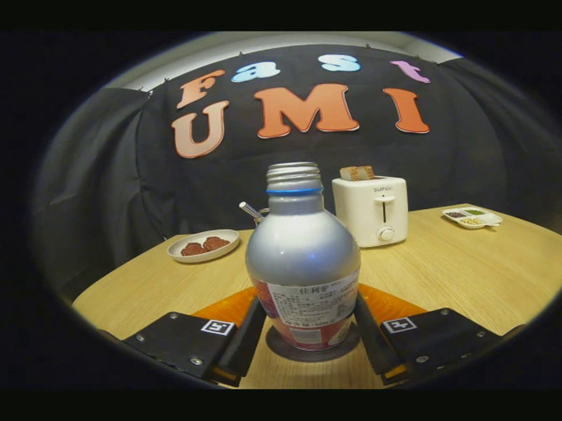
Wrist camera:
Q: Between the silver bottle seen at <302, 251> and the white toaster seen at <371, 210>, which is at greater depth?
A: The white toaster.
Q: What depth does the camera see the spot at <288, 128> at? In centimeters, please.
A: Approximately 64.7 cm.
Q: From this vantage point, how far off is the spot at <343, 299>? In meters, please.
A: Approximately 0.093 m.
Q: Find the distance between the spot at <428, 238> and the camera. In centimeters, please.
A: Approximately 31.9 cm.
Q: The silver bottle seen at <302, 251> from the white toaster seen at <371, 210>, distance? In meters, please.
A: Approximately 0.287 m.
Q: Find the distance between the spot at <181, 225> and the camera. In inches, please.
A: Approximately 33.6 in.
